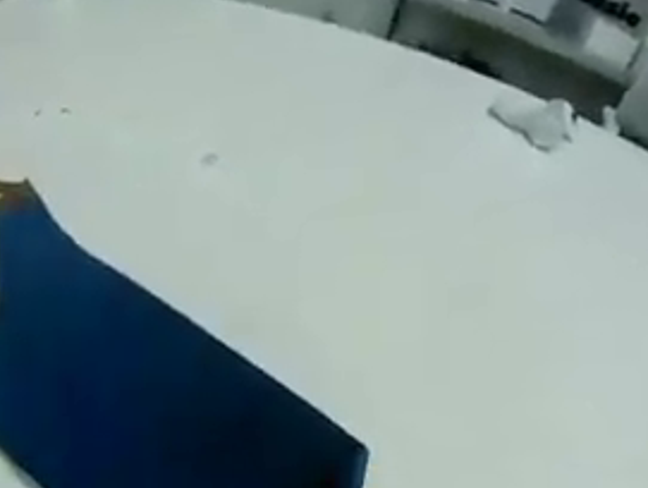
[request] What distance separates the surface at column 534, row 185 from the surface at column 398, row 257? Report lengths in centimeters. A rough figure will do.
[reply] 29
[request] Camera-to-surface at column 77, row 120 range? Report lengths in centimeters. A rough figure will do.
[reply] 51
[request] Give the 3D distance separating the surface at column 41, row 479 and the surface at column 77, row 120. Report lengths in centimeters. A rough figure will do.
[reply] 41
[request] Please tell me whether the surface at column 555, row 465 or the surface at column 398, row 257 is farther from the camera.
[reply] surface at column 398, row 257
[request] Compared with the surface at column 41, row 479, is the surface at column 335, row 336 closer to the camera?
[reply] no
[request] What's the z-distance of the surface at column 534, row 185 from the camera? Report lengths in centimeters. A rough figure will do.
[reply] 63
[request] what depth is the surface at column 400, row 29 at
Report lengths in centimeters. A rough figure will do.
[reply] 236
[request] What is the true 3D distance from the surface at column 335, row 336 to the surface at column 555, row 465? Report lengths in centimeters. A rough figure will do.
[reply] 19
